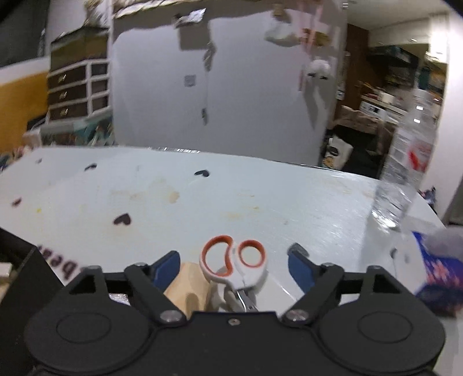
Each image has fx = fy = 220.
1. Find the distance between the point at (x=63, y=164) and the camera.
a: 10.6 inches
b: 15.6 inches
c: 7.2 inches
b
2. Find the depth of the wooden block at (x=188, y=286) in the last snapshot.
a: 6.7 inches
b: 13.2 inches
a
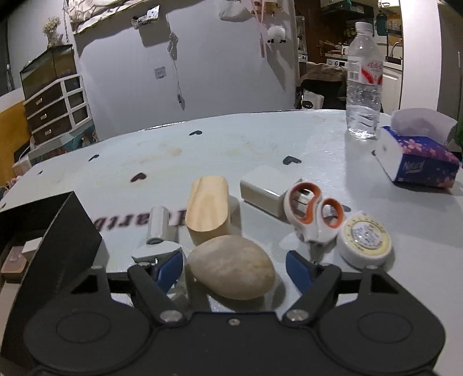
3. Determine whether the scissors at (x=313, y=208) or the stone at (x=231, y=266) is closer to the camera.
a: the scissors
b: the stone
b
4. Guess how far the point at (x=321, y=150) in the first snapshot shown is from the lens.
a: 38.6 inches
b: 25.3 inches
a
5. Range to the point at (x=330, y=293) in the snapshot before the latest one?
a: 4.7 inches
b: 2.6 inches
b
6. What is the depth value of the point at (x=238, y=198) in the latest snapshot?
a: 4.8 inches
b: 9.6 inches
b
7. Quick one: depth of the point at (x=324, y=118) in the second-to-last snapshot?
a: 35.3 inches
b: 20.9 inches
a
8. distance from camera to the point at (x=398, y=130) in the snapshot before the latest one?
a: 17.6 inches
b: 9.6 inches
b
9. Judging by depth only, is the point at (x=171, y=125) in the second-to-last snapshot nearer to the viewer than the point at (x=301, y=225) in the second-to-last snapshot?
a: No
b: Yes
a
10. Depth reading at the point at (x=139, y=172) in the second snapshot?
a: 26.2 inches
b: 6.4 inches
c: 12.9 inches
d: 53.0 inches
c
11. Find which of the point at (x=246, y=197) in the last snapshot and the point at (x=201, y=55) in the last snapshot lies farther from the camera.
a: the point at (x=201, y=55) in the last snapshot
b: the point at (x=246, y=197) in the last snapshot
a
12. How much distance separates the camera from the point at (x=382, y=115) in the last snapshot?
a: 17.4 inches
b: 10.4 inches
a
